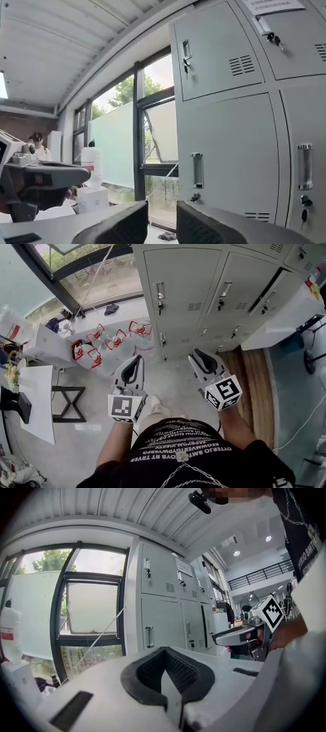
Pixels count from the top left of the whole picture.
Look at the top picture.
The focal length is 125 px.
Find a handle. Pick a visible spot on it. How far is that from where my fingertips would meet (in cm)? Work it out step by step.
Where the fingertips would meet: pixel (152, 199), depth ~ 10.7 cm
Handle: pixel (197, 170), depth ~ 37.1 cm
Ahead = object depth - fingertip depth = 37.1 - 10.7 = 26.4 cm
Right of the fingertips ~ 12.3 cm
Down from the fingertips ~ 3.9 cm
Total distance = sqrt(ahead**2 + right**2 + down**2) = sqrt(26.4**2 + 12.3**2 + 3.9**2) = 29.4 cm
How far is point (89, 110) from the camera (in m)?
2.69
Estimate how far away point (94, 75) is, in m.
2.00
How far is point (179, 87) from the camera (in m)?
0.44
